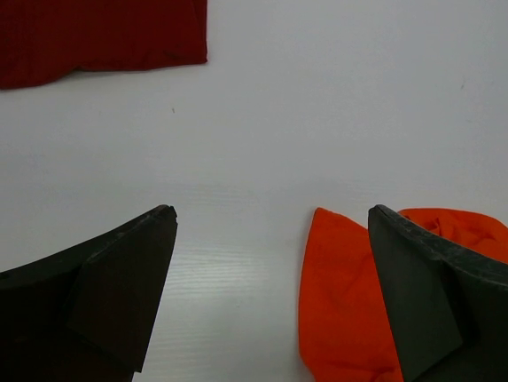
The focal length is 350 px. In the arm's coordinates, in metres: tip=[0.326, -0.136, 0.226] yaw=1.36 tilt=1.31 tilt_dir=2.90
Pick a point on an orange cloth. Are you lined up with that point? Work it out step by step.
Orange cloth: pixel (346, 337)
Where the gripper would land if lowered vertically: (260, 278)
Error right in the image ≈ 0.081 m
Error up in the image ≈ -0.054 m
Image right, in the arm's axes = (cos(yaw), sin(yaw)) = (cos(1.36), sin(1.36)) = (0.209, 0.978)
Image up, in the arm's axes = (-sin(yaw), cos(yaw)) = (-0.978, 0.209)
Move = error right × image right + error up × image up = 0.081 × (0.209, 0.978) + (-0.054) × (-0.978, 0.209) = (0.070, 0.068) m
New position = tip + move = (0.326, -0.136) + (0.070, 0.068) = (0.396, -0.068) m
Distance to move = √(0.070² + 0.068²) = 0.098 m
Lined up (within 0.02 m)? 0.098 ≥ 0.02, so no
